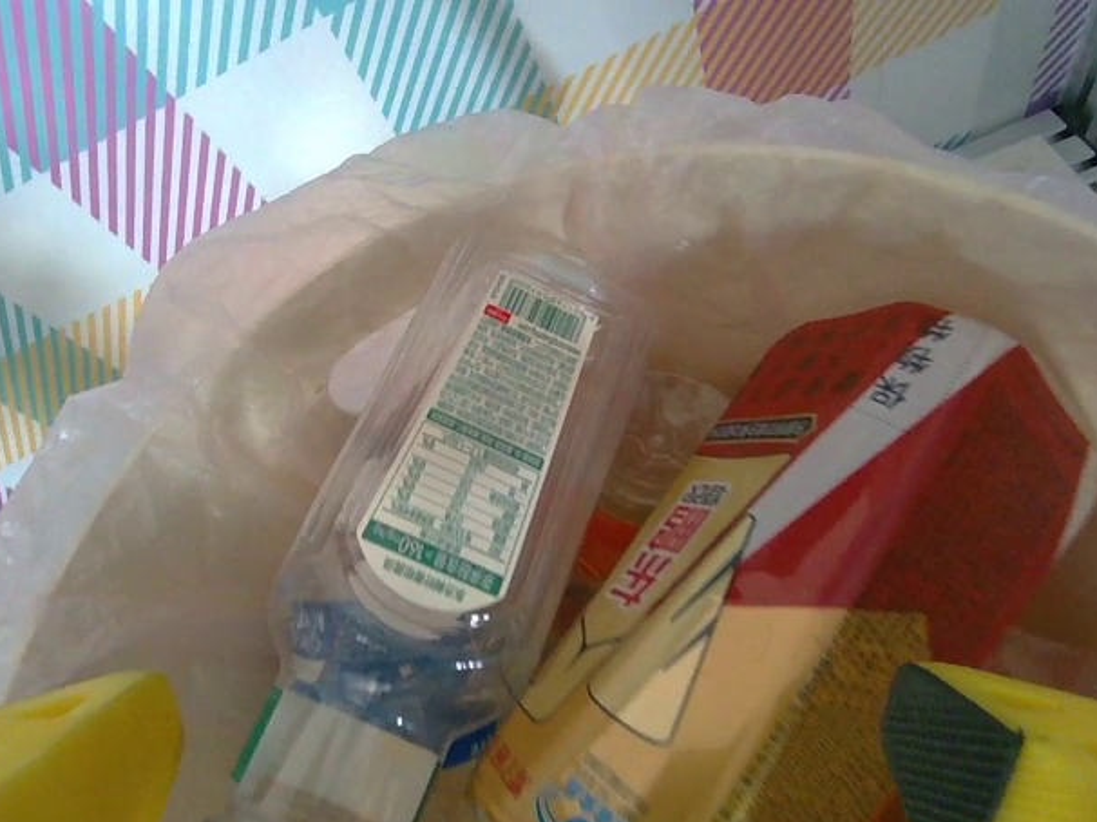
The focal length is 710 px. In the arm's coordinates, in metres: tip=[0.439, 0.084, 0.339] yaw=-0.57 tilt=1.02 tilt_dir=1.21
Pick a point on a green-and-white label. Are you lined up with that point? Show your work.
Green-and-white label: pixel (484, 453)
Going straight down, the gripper lands at: (607, 742)
Gap right in the picture: about -0.020 m
Gap up in the picture: about 0.056 m
Picture right, in the arm's axes = (cos(yaw), sin(yaw)) = (cos(-0.57), sin(-0.57)) = (0.842, -0.540)
Picture up, in the arm's axes = (-sin(yaw), cos(yaw)) = (0.540, 0.842)
Move = gap right * picture right + gap up * picture up = -0.020 * (0.842, -0.540) + 0.056 * (0.540, 0.842) = (0.013, 0.058) m
New position = tip + move = (0.439, 0.084) + (0.013, 0.058) = (0.452, 0.142) m
Length of the move = sqrt(0.013^2 + 0.058^2) = 0.059 m
Lined up (within 0.02 m)? 0.059 >= 0.02, so no
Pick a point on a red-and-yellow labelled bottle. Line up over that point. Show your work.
Red-and-yellow labelled bottle: pixel (817, 598)
Going straight down, the gripper lands at: (607, 742)
Gap right in the picture: about 0.039 m
Gap up in the picture: about 0.023 m
Picture right, in the arm's axes = (cos(yaw), sin(yaw)) = (cos(-0.57), sin(-0.57)) = (0.842, -0.540)
Picture up, in the arm's axes = (-sin(yaw), cos(yaw)) = (0.540, 0.842)
Move = gap right * picture right + gap up * picture up = 0.039 * (0.842, -0.540) + 0.023 * (0.540, 0.842) = (0.045, -0.002) m
New position = tip + move = (0.439, 0.084) + (0.045, -0.002) = (0.484, 0.082) m
Length of the move = sqrt(0.045^2 + (-0.002)^2) = 0.045 m
Lined up before the move (within 0.02 m)? 0.045 >= 0.02, so no
